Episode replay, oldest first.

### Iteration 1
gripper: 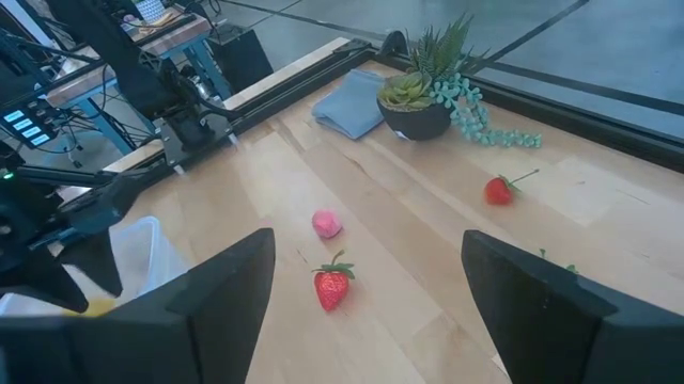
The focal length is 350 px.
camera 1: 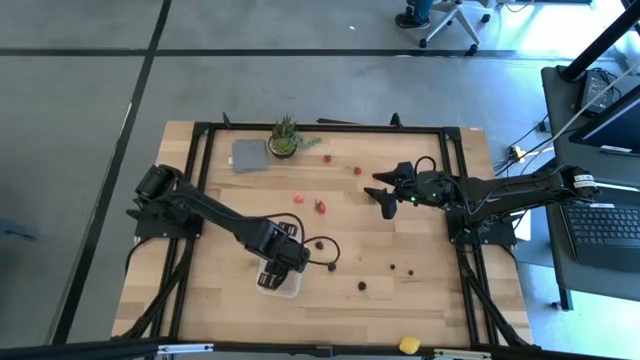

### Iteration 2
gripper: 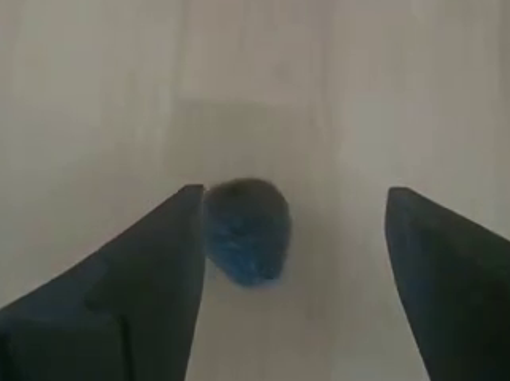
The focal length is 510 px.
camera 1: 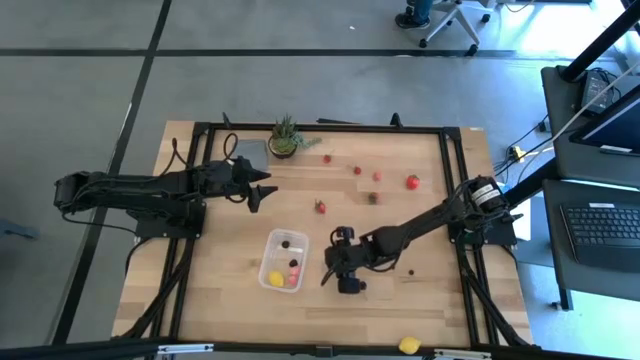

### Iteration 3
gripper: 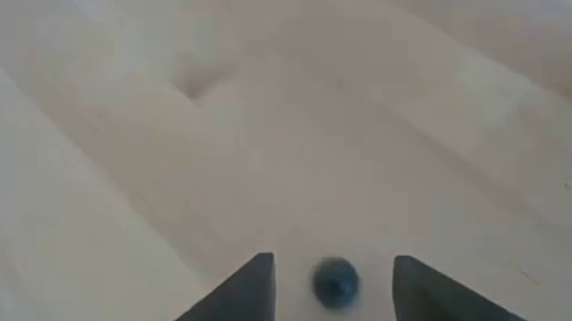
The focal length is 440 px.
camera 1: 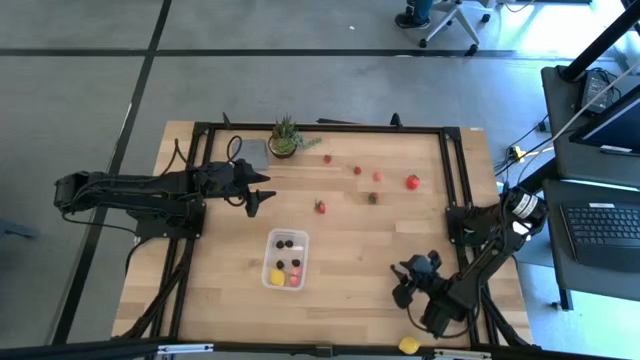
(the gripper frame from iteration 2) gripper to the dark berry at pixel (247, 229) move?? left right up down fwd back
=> It needs 13 mm to the left, 14 mm down and 21 mm forward.
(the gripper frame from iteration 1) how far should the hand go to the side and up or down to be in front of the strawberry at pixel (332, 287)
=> 20 mm to the left and 136 mm down, then it's aligned.
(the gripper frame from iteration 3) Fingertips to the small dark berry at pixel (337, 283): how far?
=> I'd put it at 42 mm.
